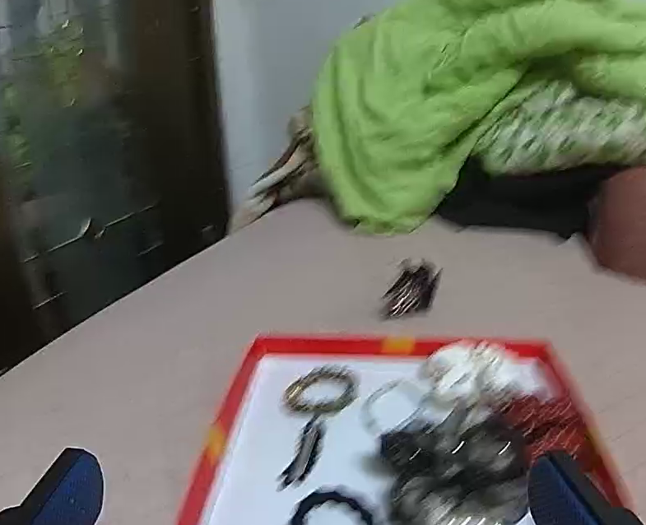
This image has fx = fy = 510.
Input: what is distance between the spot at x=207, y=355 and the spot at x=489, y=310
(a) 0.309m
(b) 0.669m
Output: (a) 0.309m
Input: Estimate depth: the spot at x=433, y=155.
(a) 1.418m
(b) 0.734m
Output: (b) 0.734m
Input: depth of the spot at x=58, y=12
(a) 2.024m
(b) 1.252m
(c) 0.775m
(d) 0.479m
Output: (c) 0.775m
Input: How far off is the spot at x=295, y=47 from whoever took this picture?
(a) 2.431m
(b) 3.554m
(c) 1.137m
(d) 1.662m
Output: (c) 1.137m
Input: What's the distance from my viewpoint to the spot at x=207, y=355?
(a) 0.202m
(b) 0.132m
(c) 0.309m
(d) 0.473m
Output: (d) 0.473m
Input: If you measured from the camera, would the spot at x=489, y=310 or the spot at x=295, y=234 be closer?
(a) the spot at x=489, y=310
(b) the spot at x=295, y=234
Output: (a) the spot at x=489, y=310
